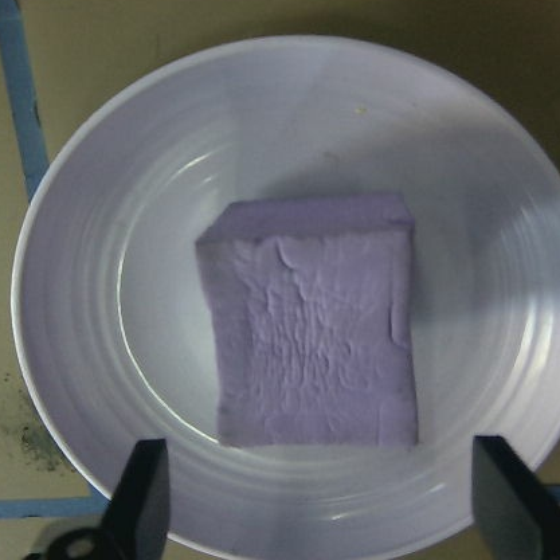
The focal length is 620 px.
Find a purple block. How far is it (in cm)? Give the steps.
Position in the image: (312, 317)
Edges: (214, 325), (409, 320)
Apparent span = √((409 - 214)² + (325 - 320)²) = 195 px
Actual span ≈ 5.5 cm
Depth = focal length · actual span / apparent span = 620 · 5.5 / 195 = 17.5 cm
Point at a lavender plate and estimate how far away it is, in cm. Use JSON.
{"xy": [104, 251], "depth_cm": 22.8}
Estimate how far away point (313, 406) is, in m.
0.18
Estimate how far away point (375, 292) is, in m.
0.17
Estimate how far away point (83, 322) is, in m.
0.23
